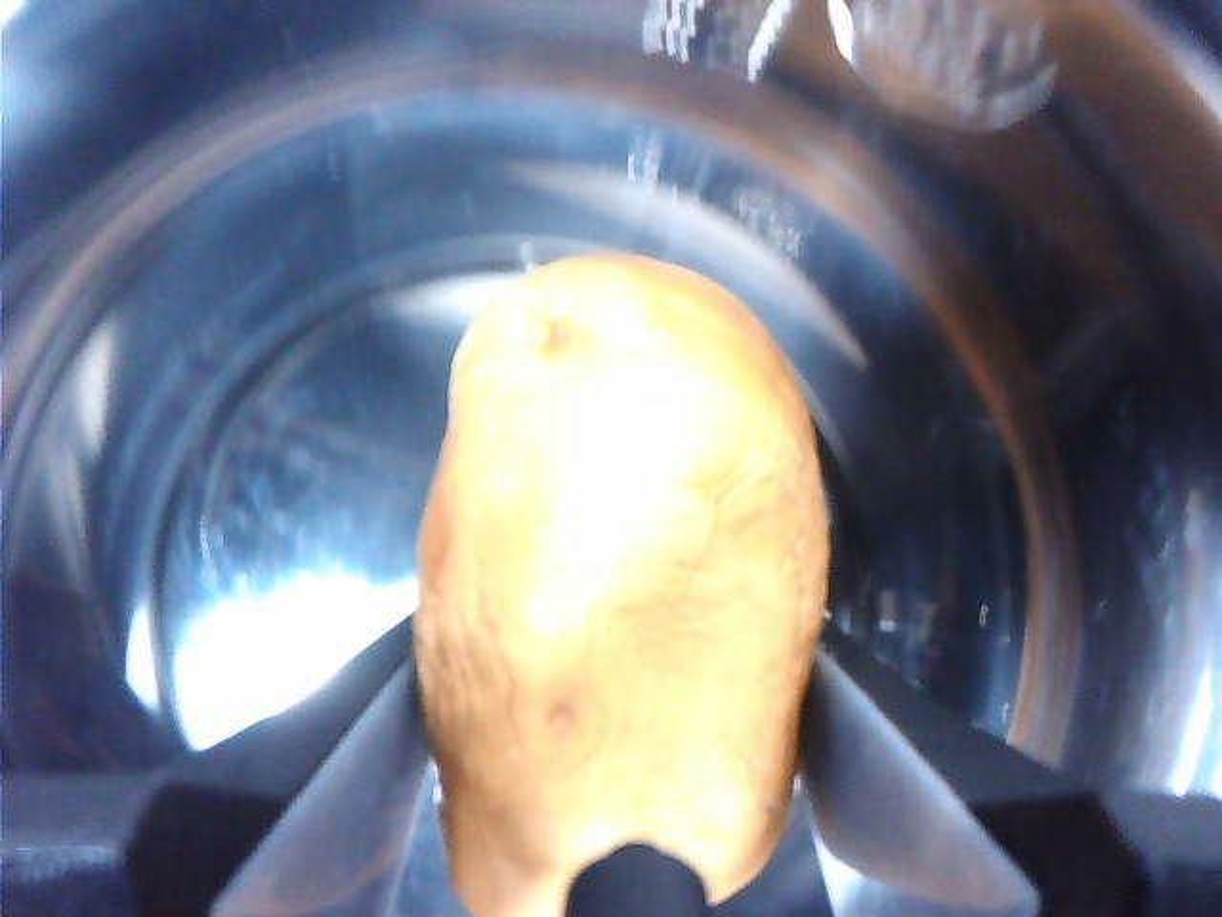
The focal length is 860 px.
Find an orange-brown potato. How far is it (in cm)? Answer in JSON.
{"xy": [619, 574], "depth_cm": 8.5}
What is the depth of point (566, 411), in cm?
9.1
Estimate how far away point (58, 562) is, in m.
0.155
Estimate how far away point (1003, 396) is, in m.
0.142
